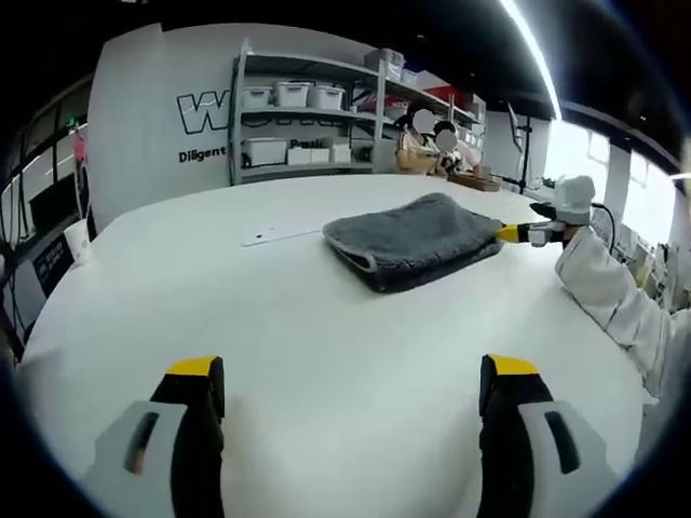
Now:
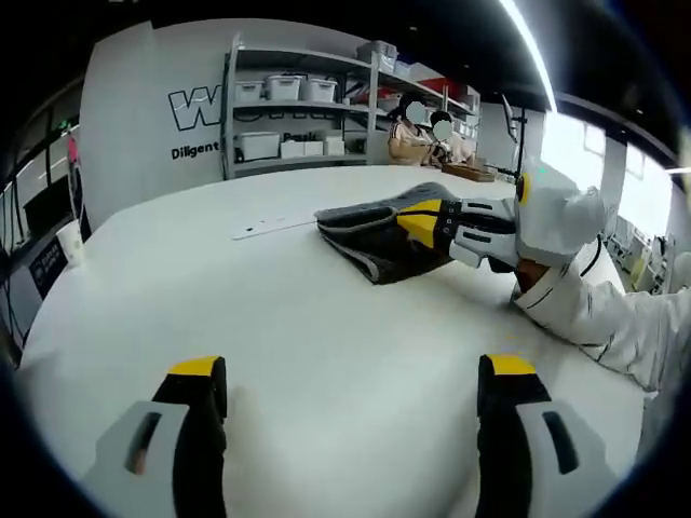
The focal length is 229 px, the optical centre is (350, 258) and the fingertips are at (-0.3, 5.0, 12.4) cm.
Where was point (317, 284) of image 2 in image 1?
[324, 292]
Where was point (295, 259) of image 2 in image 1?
[300, 266]
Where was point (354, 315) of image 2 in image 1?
[360, 322]
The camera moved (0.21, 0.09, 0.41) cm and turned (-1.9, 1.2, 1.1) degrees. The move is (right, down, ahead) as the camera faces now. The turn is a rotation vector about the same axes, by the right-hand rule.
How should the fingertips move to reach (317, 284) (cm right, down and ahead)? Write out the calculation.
Same point in image 1: (324, 292)
Lens distortion: small
Corrected for the turn = (324, 292) rotated by (1.9, -1.2, -1.1) degrees = (320, 285)
Parallax in x = 320 - 317 = 3 px, too small to triangulate
Estimated depth ~ 22.7 cm
Right of the camera = (x - centre x) * depth / focal length = (317 - 350) * 22.7 / 229 = -3.3 cm
Down from the camera = (y - centre y) * depth / focal length = (284 - 258) * 22.7 / 229 = 2.6 cm
From the fingertips = (right, down, depth) - fingertips = (-3.3, 2.6, 22.7) - (-0.3, 5.0, 12.4) = (-3.0, -2.4, 10.3) cm
Would the fingertips close on that exact spot? no
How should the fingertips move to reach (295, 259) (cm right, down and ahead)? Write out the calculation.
Same point in image 1: (300, 266)
Lens distortion: small
Corrected for the turn = (300, 266) rotated by (1.9, -1.2, -1.1) degrees = (295, 259)
Parallax in x = 295 - 295 = 0 px, too small to triangulate
Estimated depth ~ 26.8 cm
Right of the camera = (x - centre x) * depth / focal length = (295 - 350) * 26.8 / 229 = -6.4 cm
Down from the camera = (y - centre y) * depth / focal length = (259 - 258) * 26.8 / 229 = 0.1 cm
From the fingertips = (right, down, depth) - fingertips = (-6.4, 0.1, 26.8) - (-0.3, 5.0, 12.4) = (-6.1, -4.9, 14.4) cm
Would the fingertips close on that exact spot? no
